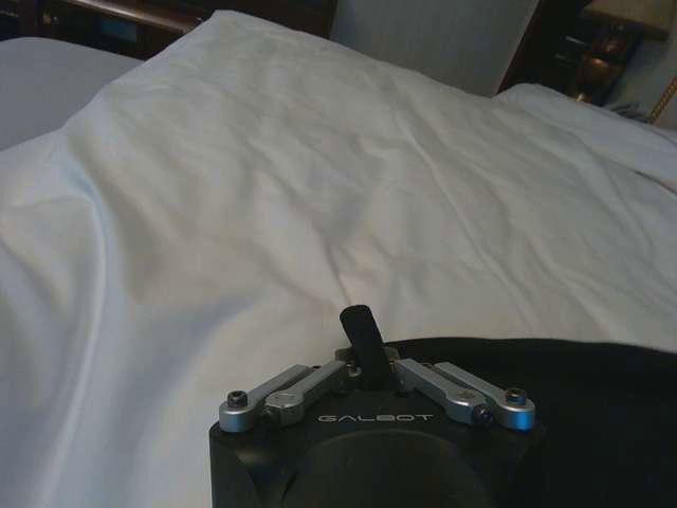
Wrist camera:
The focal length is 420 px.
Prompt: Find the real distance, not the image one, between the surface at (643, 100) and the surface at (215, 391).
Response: 107.7 inches.

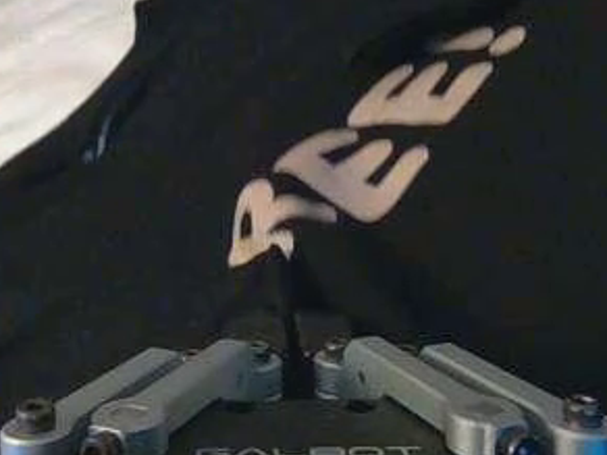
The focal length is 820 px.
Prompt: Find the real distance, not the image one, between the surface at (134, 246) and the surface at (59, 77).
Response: 9.5 inches.

